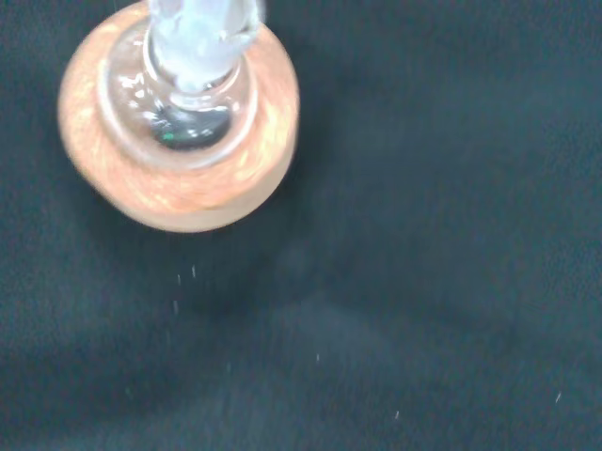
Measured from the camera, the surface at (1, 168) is 20 centimeters away.
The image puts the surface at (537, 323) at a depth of 21 centimeters.
